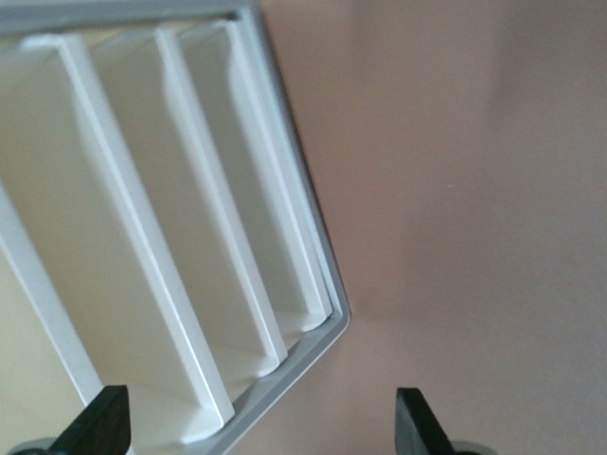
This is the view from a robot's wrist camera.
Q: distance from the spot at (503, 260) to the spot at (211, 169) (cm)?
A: ~20.3 centimeters
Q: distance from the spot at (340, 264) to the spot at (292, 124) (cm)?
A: ~12.3 centimeters
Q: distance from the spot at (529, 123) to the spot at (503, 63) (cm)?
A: ~3.7 centimeters
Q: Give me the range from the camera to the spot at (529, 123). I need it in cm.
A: The camera is 26.1 centimeters from the spot at (529, 123).
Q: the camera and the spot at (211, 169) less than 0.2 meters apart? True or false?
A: False
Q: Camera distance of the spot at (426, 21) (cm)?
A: It's about 27.5 centimeters away.
